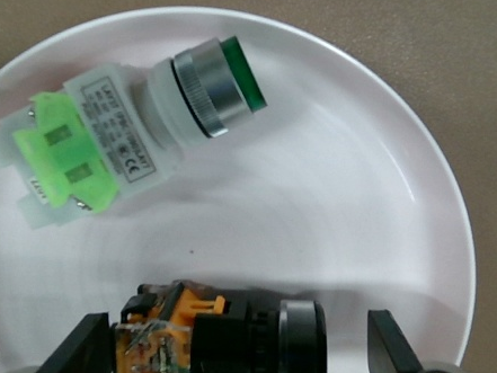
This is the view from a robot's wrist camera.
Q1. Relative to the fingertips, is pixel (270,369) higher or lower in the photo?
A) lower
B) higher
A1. A

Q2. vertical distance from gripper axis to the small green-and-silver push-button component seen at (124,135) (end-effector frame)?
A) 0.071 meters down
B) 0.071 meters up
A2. B

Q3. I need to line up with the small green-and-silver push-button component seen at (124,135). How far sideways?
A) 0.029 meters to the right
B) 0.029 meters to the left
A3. B

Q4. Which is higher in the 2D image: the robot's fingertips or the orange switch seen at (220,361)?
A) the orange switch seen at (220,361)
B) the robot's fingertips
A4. B

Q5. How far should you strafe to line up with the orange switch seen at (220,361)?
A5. 0.004 meters to the left.

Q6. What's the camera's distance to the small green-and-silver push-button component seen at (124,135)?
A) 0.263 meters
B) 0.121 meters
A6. B

